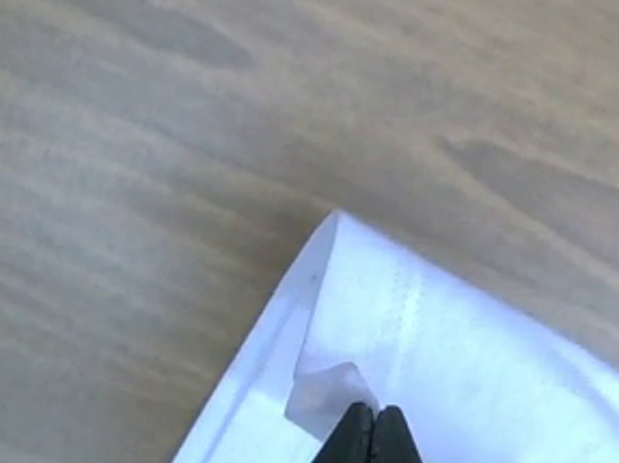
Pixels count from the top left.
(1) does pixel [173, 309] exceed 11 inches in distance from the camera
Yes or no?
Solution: No.
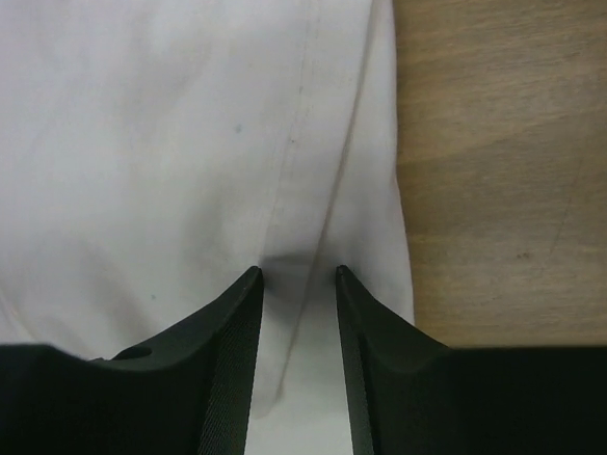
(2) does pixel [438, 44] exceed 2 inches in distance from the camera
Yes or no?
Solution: Yes.
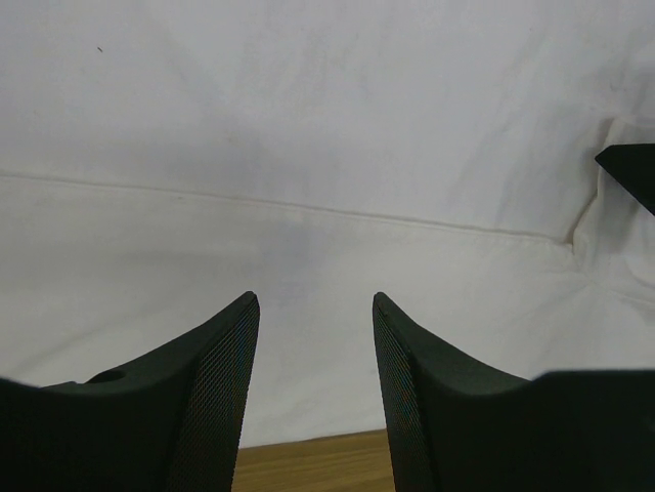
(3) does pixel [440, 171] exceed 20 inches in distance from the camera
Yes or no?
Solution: No.
